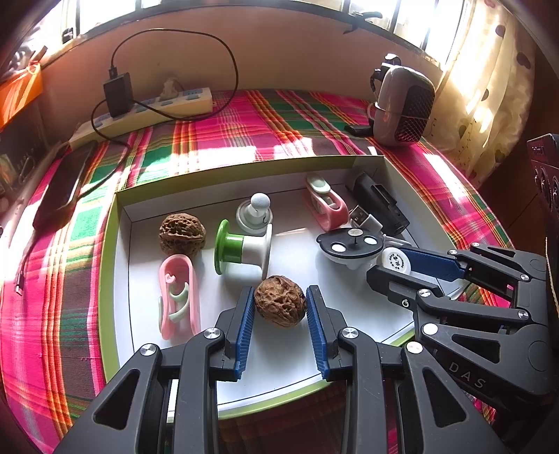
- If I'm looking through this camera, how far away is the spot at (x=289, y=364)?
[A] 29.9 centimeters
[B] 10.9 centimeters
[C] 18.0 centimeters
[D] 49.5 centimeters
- [B]
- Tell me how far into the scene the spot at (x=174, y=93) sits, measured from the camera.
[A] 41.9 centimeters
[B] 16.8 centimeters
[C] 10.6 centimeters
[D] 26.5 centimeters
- [D]
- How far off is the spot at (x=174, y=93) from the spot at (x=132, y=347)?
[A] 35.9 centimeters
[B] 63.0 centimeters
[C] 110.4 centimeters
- [A]
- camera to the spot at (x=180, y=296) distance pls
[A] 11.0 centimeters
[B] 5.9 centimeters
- [A]
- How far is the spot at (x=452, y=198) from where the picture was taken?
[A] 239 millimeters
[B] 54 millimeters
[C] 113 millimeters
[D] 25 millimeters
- [A]
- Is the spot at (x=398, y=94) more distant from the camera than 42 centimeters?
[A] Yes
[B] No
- [B]
